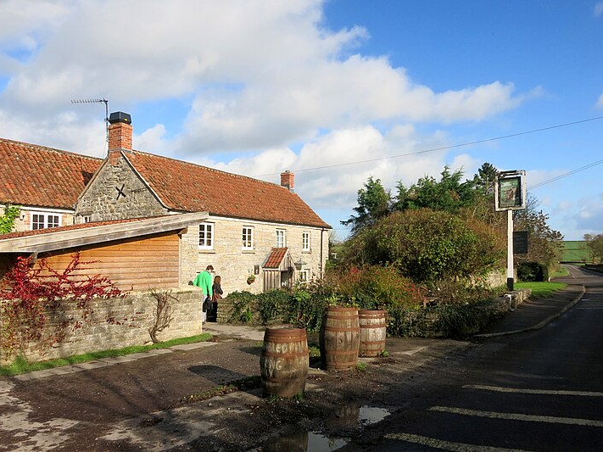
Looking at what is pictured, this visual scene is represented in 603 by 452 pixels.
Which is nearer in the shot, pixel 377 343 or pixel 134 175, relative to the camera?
pixel 377 343

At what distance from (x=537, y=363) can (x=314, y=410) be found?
597 cm

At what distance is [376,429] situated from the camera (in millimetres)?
6395

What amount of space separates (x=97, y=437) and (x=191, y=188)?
61.5ft

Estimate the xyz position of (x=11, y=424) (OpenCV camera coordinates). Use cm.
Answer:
(-388, 265, 651)

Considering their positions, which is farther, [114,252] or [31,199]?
[31,199]

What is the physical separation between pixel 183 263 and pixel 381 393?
14.3 metres

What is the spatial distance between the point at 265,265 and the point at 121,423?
784 inches

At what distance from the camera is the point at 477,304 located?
53.6 ft

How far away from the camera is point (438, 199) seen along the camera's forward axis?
118 ft

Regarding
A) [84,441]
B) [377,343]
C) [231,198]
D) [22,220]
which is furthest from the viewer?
[231,198]

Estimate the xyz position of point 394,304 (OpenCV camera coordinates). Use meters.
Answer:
(2.91, 2.43, 15.19)

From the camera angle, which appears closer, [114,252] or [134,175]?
[114,252]

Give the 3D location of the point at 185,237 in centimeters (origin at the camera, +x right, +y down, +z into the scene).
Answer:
(-507, 52, 2123)

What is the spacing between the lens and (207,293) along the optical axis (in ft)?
59.4

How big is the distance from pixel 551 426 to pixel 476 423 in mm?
939

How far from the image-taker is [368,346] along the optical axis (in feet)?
35.5

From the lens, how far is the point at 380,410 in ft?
23.7

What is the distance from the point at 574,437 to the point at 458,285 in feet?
39.2

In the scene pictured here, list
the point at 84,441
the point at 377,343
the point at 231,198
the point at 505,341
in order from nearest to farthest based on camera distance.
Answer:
the point at 84,441 → the point at 377,343 → the point at 505,341 → the point at 231,198

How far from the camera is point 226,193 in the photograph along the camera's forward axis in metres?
26.3

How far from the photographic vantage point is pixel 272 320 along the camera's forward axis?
16.3m

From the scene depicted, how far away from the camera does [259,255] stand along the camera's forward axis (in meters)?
26.2
